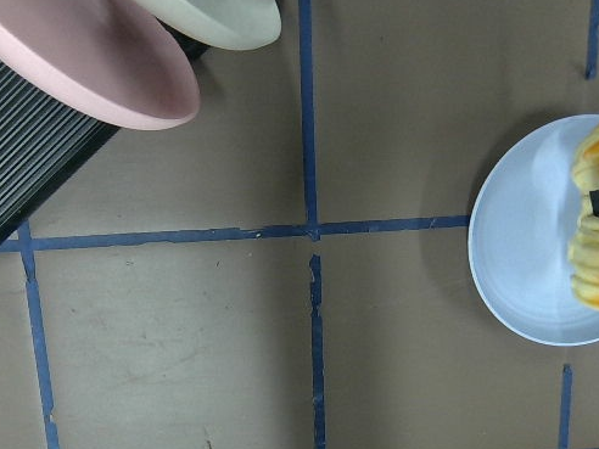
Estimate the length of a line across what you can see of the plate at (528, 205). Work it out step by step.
Physical span: about 19.7 cm
Opposite edges: (525, 136), (590, 342)
Apparent span = sqrt((590 - 525)^2 + (342 - 136)^2) = 216 px
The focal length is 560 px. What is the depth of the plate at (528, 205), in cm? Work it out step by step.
Distance from the camera = focal length * physical span / apparent span = 560 * 19.7 / 216 = 51.1 cm
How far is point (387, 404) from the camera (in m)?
0.532
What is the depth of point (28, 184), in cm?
44.8
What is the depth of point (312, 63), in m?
0.461
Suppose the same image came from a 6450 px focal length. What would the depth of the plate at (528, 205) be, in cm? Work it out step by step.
Distance from the camera = focal length * physical span / apparent span = 6450 * 19.7 / 216 = 588.3 cm
